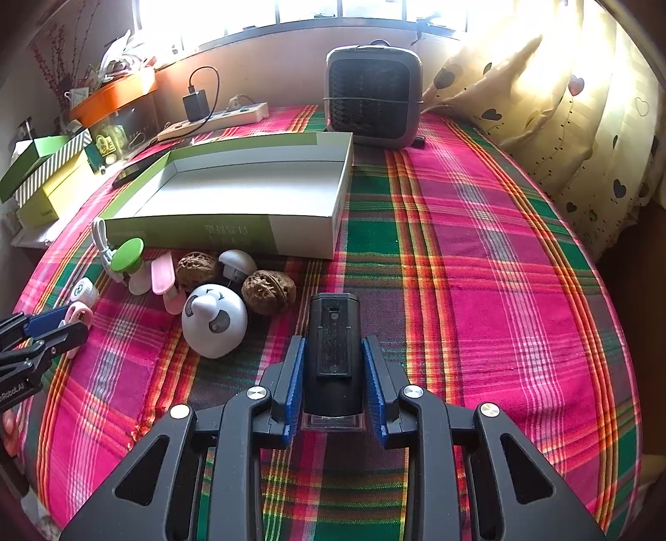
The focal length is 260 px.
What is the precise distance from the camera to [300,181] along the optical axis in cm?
23.2

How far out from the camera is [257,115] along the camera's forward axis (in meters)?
0.40

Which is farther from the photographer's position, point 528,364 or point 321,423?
point 528,364

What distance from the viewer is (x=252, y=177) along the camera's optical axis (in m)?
0.25

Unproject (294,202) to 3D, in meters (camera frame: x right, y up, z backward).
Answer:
(-0.031, 0.065, -0.210)

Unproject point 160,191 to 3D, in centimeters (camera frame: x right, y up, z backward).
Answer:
(-21.2, 10.9, -25.3)

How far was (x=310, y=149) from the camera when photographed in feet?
0.81

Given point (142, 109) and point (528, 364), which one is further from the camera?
point (142, 109)

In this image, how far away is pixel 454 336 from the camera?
130mm

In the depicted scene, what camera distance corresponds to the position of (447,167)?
0.842 ft

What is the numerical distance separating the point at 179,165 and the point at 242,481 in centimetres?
35.5

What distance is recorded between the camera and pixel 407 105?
22.8 cm

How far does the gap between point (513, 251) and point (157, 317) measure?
0.27 m

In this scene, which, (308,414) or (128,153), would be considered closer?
(308,414)

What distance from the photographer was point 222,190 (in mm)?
235

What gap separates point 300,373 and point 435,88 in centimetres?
55.4

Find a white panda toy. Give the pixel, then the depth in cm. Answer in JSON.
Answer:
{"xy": [214, 321], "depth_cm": 12.1}

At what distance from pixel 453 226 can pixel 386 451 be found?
6.66 inches

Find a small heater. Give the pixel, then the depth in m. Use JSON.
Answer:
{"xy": [373, 100], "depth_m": 0.236}
